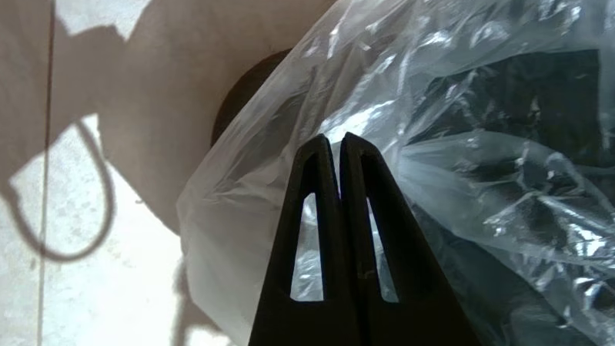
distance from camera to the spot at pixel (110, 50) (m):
0.408
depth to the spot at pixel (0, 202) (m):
0.396
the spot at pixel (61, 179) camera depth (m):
0.412
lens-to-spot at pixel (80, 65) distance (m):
0.402
